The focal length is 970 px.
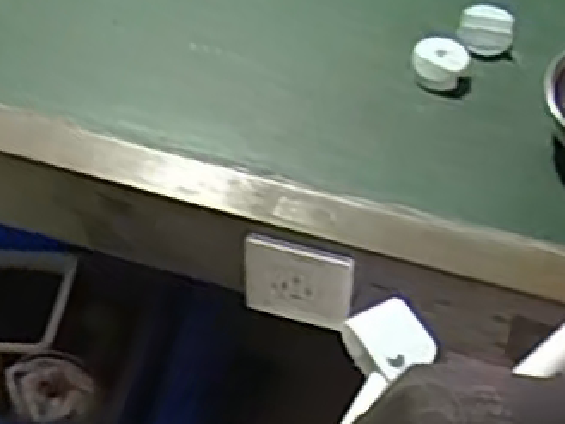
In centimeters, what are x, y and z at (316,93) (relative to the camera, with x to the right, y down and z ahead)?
(3.1, -10.5, 87.1)

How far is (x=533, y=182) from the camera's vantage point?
2.663 feet

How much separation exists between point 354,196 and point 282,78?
0.535 feet

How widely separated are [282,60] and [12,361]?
0.740 metres

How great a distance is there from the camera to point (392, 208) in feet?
2.534

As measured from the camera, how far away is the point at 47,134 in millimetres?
803

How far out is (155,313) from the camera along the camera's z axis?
167.2 centimetres

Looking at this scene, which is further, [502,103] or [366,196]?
[502,103]

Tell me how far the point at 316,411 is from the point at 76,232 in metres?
0.981

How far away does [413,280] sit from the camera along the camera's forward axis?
2.446 ft

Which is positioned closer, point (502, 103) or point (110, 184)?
point (110, 184)

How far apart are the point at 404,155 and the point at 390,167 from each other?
0.074ft

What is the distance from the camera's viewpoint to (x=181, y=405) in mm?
1747

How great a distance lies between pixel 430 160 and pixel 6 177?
0.357m

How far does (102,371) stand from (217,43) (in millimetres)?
934

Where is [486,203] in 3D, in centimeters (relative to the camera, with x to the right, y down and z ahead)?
(16.8, -0.7, 79.5)

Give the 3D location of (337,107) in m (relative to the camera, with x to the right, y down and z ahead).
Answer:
(0.048, -0.091, 0.853)

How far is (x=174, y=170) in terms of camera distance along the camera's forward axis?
798mm

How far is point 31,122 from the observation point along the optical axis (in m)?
0.811

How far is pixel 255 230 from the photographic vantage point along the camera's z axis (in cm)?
76.0
